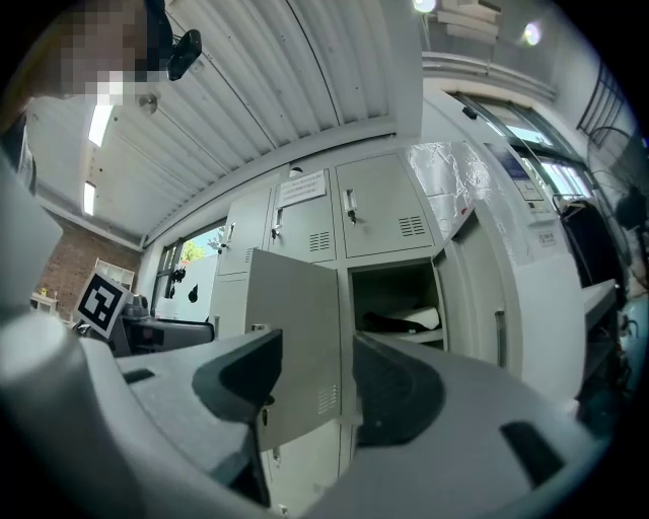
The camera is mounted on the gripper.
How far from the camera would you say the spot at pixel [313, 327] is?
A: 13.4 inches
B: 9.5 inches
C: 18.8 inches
A: 13.4 inches
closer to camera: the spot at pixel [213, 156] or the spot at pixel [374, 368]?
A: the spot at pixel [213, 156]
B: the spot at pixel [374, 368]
B: the spot at pixel [374, 368]
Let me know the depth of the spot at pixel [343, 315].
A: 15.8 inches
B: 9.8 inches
A: 15.8 inches
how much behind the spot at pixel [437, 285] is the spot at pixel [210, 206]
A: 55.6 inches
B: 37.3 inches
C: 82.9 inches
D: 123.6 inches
A: 55.6 inches
